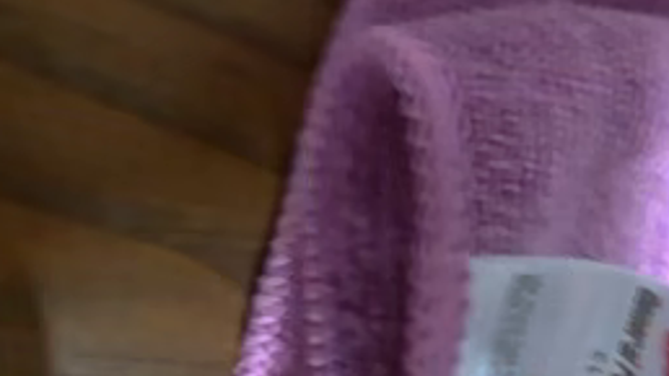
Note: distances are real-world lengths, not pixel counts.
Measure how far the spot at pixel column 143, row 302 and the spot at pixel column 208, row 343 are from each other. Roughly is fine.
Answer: Around 1 cm
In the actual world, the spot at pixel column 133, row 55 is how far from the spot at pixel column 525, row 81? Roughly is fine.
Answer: Around 5 cm
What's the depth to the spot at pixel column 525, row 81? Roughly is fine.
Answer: Around 10 cm
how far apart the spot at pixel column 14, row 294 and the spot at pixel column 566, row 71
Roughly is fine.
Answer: Around 7 cm
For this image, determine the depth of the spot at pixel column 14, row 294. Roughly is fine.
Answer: Around 10 cm
